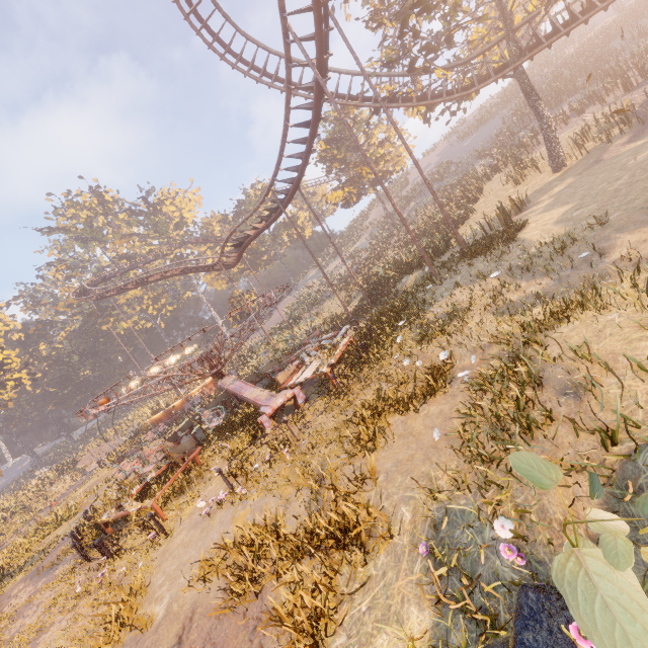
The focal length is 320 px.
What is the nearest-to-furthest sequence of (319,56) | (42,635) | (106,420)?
(42,635) < (319,56) < (106,420)

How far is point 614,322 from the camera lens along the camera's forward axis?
172 inches

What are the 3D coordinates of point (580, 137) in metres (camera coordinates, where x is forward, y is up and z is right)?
(19.64, 11.32, 15.56)

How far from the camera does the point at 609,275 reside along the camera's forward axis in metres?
6.68

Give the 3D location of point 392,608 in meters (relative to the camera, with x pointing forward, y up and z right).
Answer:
(3.73, -3.27, 0.79)

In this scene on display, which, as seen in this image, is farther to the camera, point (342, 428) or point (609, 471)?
point (342, 428)

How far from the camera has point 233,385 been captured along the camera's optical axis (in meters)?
13.7

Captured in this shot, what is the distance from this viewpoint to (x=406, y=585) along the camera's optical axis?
3.86 m

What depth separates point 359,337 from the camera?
1389 centimetres

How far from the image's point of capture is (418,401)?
694 centimetres

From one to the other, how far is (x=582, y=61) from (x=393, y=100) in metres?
33.2

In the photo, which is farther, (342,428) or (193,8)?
(193,8)

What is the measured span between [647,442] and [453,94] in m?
24.4

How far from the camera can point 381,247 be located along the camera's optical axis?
40219 mm

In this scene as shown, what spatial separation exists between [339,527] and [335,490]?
0.57 metres

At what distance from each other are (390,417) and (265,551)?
3.44 meters

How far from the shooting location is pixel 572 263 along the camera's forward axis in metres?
7.96

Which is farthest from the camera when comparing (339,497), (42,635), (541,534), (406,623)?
(42,635)

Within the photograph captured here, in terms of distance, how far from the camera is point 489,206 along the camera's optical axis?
2366 cm

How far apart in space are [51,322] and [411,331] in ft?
289

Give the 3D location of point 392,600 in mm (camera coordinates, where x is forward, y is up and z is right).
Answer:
(3807, -3253, 803)

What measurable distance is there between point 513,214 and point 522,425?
18.4m

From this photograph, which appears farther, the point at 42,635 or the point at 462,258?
the point at 462,258
